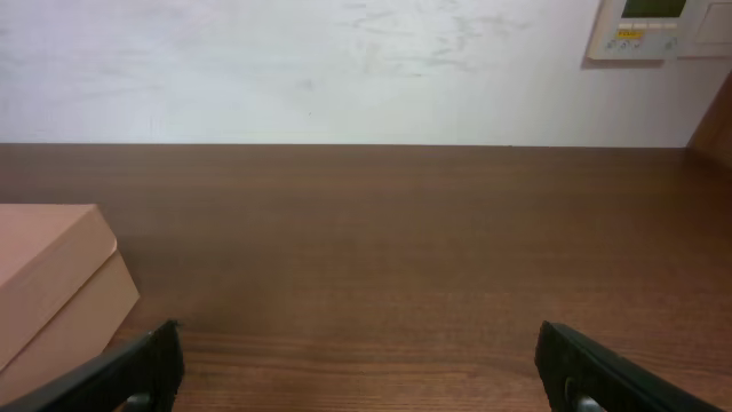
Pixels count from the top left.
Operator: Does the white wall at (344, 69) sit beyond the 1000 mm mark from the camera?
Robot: no
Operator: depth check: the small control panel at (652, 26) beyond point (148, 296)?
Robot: yes
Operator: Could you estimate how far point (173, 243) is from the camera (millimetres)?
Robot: around 397 mm
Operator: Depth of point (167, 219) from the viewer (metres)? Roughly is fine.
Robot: around 0.44 m
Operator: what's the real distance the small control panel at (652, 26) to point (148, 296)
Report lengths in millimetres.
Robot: around 707 mm
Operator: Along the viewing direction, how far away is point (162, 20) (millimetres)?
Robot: around 527 mm
